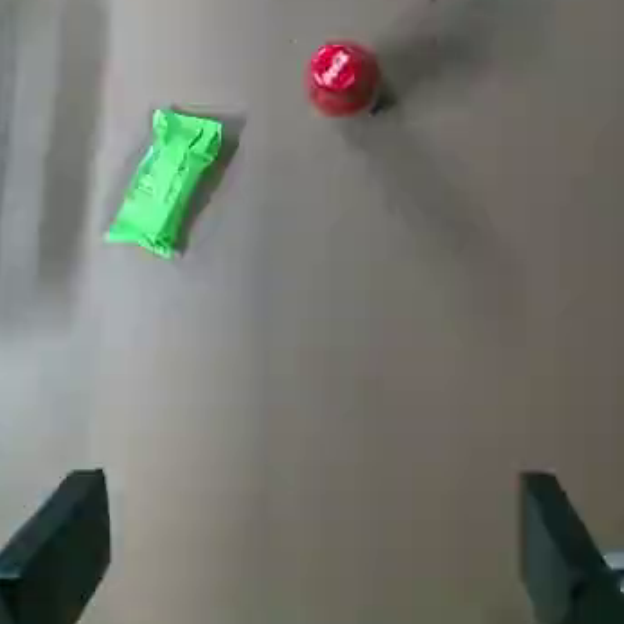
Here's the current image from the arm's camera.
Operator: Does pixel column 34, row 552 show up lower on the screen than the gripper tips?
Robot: yes
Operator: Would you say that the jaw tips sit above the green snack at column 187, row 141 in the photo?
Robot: no
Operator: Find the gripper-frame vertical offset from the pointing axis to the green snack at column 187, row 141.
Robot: up 8.3 centimeters
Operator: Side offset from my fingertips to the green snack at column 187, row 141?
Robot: left 13.0 centimeters
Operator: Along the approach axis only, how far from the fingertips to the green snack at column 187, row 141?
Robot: approximately 42.0 centimeters
